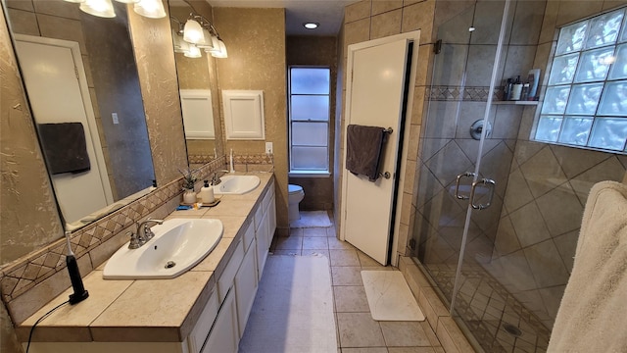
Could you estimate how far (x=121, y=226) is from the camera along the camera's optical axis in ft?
4.07

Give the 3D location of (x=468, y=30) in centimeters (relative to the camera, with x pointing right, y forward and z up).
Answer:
(122, 192, 115)

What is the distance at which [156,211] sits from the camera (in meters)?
1.51

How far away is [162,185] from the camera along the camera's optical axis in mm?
1608

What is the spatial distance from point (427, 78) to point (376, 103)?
0.45m

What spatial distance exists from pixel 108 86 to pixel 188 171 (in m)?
0.84

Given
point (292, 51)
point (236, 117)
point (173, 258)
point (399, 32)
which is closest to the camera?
point (173, 258)

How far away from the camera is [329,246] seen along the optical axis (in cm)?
283

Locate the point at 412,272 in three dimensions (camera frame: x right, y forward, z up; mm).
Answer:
(896, 2199, -861)

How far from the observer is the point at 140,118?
1.40m

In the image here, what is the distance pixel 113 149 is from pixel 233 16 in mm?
1902

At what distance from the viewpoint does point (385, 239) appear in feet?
8.00

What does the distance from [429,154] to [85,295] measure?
7.73 feet

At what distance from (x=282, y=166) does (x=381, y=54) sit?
1.50 meters

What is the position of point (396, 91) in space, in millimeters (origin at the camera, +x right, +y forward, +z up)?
(712, 2100, 729)

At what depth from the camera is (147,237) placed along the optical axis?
126cm

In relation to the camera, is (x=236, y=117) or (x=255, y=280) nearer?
(x=255, y=280)

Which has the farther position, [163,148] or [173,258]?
[163,148]

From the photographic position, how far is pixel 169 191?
168 centimetres

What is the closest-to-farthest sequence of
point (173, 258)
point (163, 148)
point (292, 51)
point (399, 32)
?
point (173, 258) < point (163, 148) < point (399, 32) < point (292, 51)

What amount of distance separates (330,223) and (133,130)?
2.55 metres

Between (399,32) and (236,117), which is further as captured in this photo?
(236,117)

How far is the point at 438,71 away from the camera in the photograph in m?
2.03
